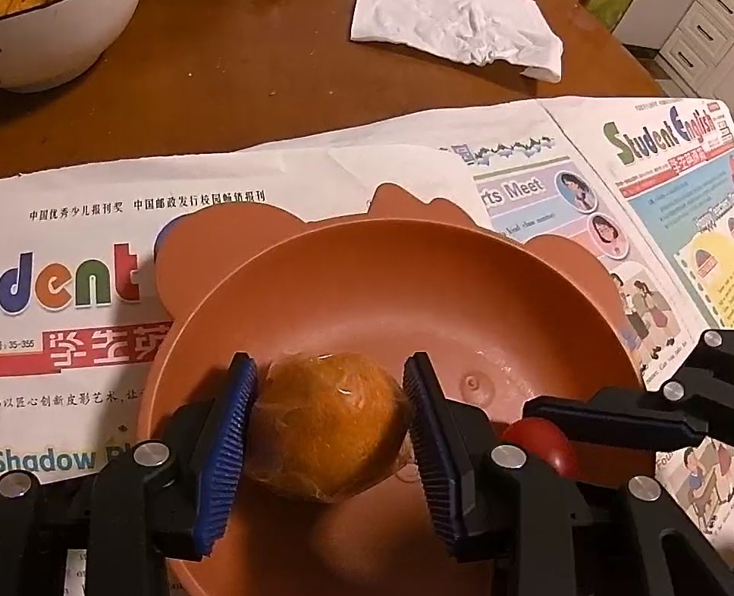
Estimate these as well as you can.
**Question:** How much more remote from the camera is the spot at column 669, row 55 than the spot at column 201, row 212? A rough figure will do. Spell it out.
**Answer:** Two hundred sixteen centimetres.

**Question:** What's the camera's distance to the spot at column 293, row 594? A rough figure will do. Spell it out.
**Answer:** Ten centimetres.

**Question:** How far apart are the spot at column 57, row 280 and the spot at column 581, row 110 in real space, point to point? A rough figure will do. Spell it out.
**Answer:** Thirty centimetres.

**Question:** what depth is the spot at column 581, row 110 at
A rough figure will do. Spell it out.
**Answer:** Twenty-six centimetres.

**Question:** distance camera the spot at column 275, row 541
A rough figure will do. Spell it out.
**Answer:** Eleven centimetres.

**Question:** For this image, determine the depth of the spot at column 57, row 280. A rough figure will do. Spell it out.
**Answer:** Thirteen centimetres.

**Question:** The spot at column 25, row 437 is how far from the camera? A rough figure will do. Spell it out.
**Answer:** Eleven centimetres.

